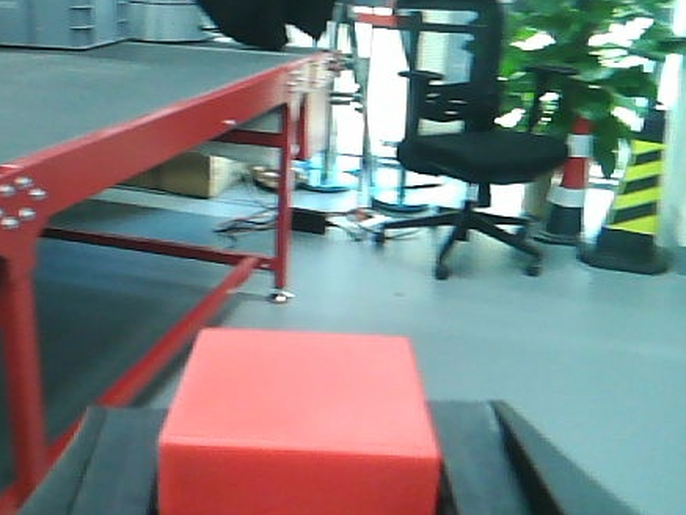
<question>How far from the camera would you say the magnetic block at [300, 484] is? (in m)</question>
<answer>0.085 m from the camera.</answer>
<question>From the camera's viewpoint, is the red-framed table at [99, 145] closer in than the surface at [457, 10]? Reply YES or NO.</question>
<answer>YES</answer>
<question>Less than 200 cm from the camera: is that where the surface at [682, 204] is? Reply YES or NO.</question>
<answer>NO</answer>
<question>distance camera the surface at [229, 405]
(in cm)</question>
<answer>The camera is 9.0 cm from the surface at [229, 405].</answer>
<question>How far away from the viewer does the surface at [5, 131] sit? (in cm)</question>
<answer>Roughly 131.7 cm.</answer>
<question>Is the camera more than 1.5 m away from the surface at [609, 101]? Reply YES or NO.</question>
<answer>YES</answer>
